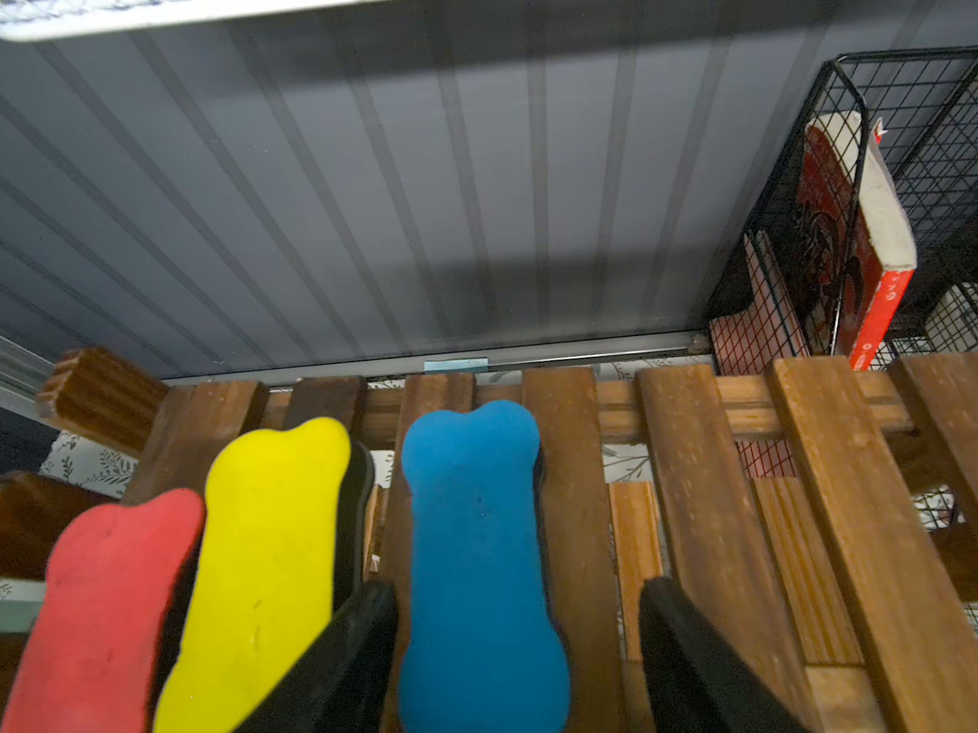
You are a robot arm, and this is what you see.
For a student exercise: find the displacement, in the gripper frame, from the fingertips to the blue eraser. Give it in inches.
0.3 in left, 0.5 in up, 0.2 in forward

